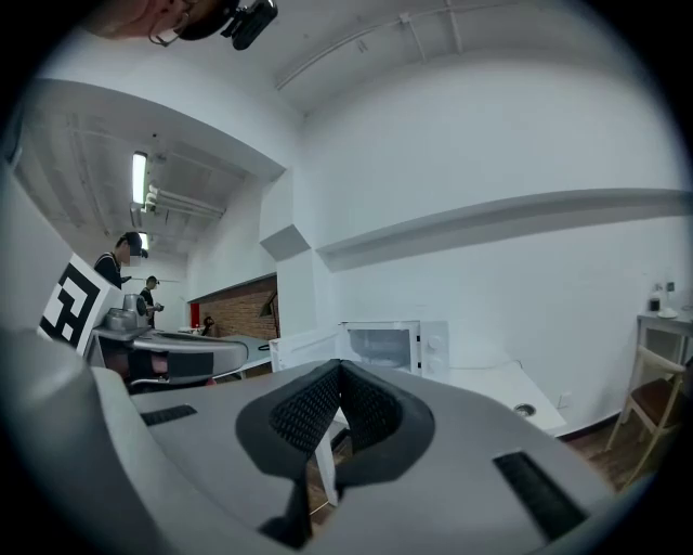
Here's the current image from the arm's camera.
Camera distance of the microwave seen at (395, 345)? 69.3 cm, roughly.
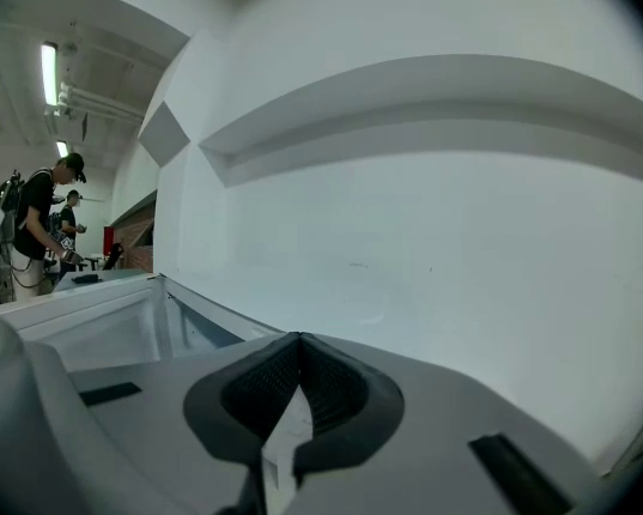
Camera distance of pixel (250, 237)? 62.7 cm, roughly.
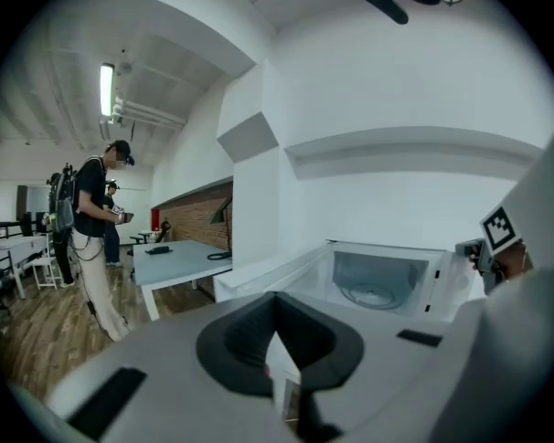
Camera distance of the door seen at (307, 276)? 27.7 cm, roughly.
